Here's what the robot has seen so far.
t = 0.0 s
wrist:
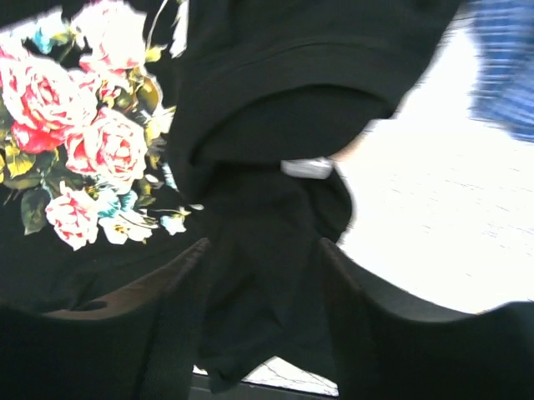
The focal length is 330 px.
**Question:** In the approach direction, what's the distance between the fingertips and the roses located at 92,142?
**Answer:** Roughly 5.1 inches.

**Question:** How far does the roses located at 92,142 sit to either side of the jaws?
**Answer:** Left: 5.6 inches.

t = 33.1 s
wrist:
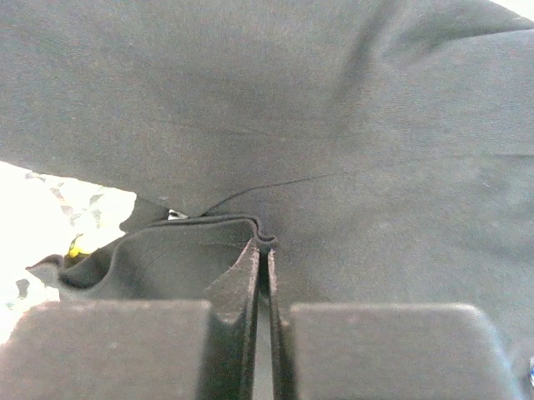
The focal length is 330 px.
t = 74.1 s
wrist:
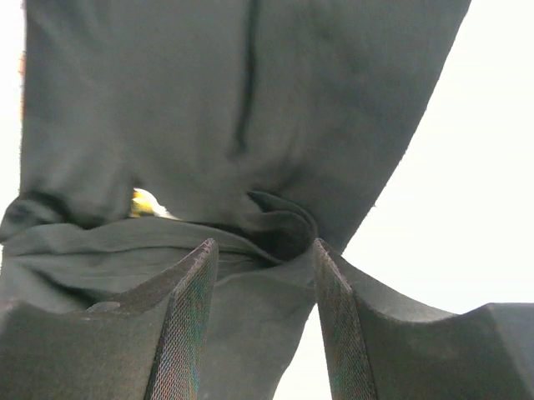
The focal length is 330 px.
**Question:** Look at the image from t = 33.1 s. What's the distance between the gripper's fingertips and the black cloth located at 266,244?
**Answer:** Roughly 0.5 inches.

